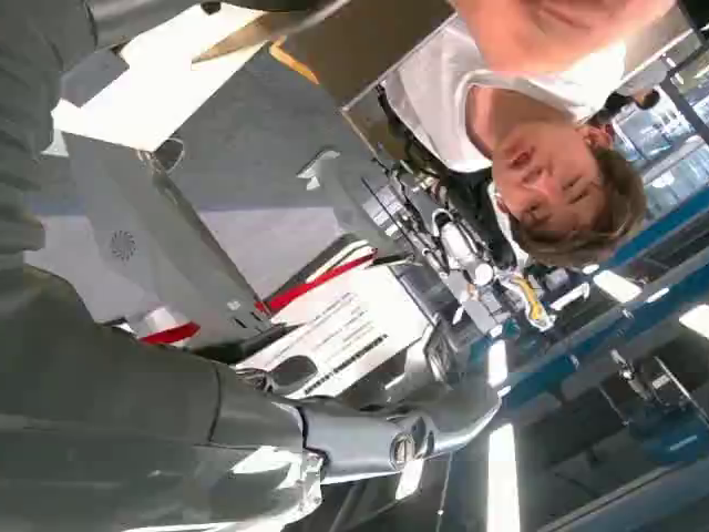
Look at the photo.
[request] How far away does the spot at (105,238) sit from the point where this was shot?
[reply] Roughly 1.51 m.
[request] How far away does the spot at (608,512) sit from the point where this was shot?
[reply] Roughly 2.21 m.
[request] How far away does the spot at (561,361) sit from the point where this was shot?
[reply] Roughly 4.24 m.
[request] How far away does the spot at (485,185) sit from the point where this was shot?
[reply] Roughly 2.05 m.
[request] How far away does the spot at (676,484) sit from the point where this was shot?
[reply] Roughly 2.09 m.
[request] How far away does the spot at (353,221) sit from the point where this was shot?
[reply] Roughly 3.76 m.
[request] What's the camera's distance to the spot at (698,472)?
[reply] Roughly 2.05 m.
[request] Please determine how far apart the spot at (353,221) and the spot at (698,472) are.
[reply] Roughly 2.62 m.
